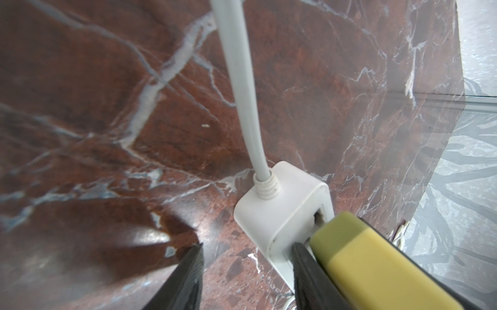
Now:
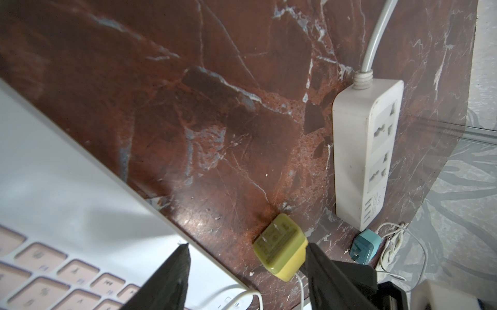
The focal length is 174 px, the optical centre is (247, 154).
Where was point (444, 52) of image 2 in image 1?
[413, 56]
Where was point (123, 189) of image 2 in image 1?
out of view
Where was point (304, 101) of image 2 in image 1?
[171, 254]
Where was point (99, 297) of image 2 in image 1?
out of view
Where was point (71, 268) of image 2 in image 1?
out of view
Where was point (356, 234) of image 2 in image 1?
hidden
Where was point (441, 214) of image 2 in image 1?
[447, 198]
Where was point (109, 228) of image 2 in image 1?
out of view
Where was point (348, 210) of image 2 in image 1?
hidden
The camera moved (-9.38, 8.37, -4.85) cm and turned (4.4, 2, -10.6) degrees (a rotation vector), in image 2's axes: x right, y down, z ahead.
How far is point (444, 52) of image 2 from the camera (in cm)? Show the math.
Match in image 1: (413, 56)
Lens distortion: small, but non-square pixels can throw off triangulation
Depth ≈ 24.1 cm
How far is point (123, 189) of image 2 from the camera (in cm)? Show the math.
Match in image 1: out of view, so can't triangulate
Depth ≈ 8.4 cm
